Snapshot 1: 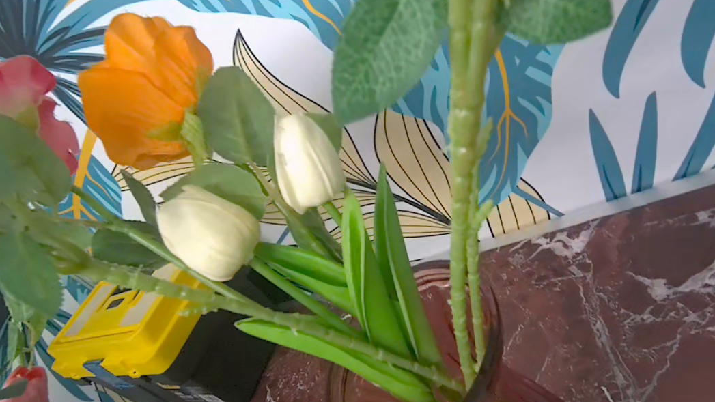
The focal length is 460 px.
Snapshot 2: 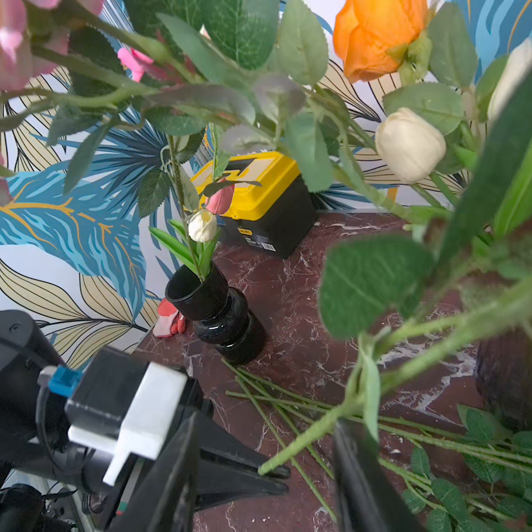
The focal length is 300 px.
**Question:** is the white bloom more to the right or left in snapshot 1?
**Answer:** left

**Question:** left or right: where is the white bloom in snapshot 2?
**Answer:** right

